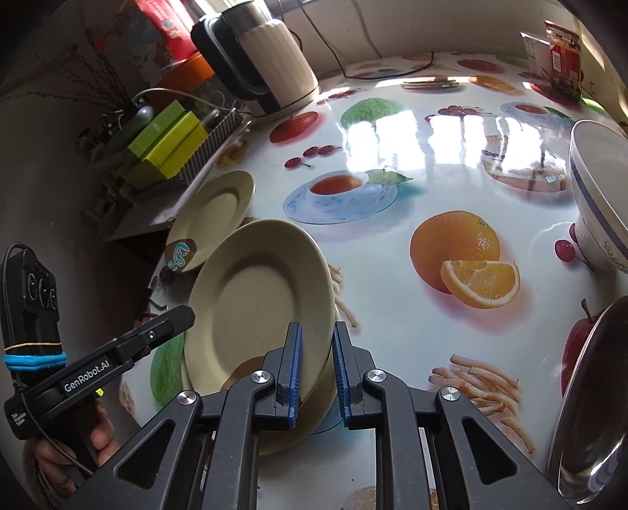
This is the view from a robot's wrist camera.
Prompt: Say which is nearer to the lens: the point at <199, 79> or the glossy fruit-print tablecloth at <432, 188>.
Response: The glossy fruit-print tablecloth at <432, 188>.

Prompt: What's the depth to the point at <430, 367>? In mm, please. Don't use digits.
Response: One hundred sixteen millimetres.

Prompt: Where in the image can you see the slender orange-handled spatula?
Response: Slender orange-handled spatula not visible.

